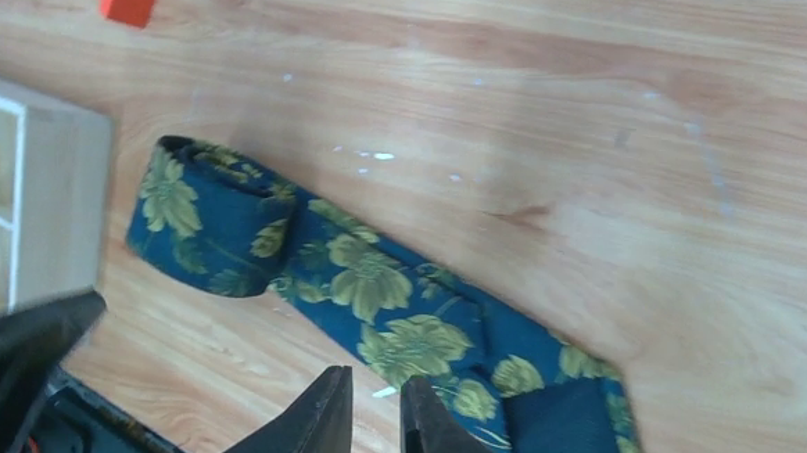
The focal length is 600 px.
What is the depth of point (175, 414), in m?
0.383
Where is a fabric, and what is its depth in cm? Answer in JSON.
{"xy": [233, 229], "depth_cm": 26.1}
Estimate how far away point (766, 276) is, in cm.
20.5
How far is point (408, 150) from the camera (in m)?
0.269
